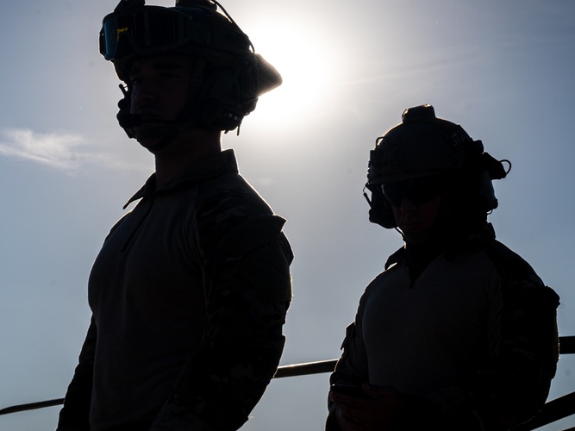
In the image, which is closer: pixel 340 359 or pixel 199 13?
pixel 199 13

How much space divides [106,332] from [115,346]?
0.10 m

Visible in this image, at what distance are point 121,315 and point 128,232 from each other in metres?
0.43

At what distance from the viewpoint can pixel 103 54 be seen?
3.89 metres

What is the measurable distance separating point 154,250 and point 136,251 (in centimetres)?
11

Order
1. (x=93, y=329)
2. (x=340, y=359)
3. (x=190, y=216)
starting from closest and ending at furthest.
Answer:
(x=190, y=216)
(x=93, y=329)
(x=340, y=359)

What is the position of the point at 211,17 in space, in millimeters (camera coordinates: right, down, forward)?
(-335, -874, 3769)

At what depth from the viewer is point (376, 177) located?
198 inches

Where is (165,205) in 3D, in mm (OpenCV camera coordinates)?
(-486, -40, 3398)

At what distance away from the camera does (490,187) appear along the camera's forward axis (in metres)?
4.87

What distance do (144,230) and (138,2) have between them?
1195 millimetres

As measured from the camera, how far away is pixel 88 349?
374 centimetres

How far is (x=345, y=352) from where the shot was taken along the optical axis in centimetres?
493

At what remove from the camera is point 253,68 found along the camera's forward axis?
3.87m

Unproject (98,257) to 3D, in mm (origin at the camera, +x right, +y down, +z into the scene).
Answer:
(-778, 173, 3490)

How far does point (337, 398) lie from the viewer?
3998mm

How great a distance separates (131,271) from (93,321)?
2.13 ft

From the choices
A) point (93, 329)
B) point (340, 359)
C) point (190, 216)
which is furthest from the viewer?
point (340, 359)

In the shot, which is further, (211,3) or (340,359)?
(340,359)

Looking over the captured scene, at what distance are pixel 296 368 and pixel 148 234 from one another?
10.2 ft

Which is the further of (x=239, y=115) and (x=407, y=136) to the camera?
(x=407, y=136)

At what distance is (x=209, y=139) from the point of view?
3590mm

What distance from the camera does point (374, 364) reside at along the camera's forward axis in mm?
4529
